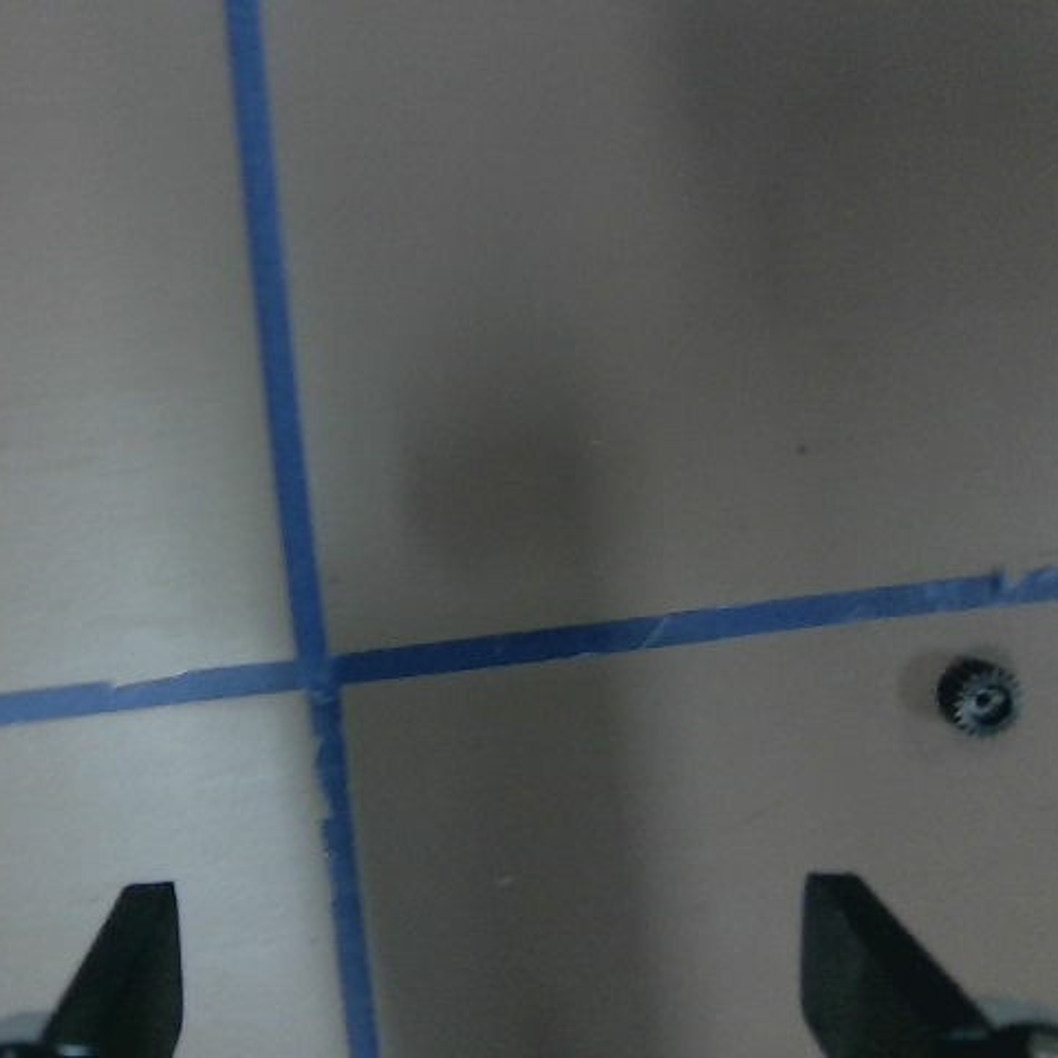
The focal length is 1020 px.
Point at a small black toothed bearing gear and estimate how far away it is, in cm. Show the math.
Pixel: (979, 695)
Edge pixels: (952, 723), (1005, 670)
Apparent span = √((1005 - 952)² + (723 - 670)²) = 75 px
Actual span ≈ 2.3 cm
Depth = focal length × actual span / apparent span = 1020 × 2.3 / 75 = 31.3 cm
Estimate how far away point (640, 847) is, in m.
0.323
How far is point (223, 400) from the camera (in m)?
0.301
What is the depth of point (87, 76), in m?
0.288
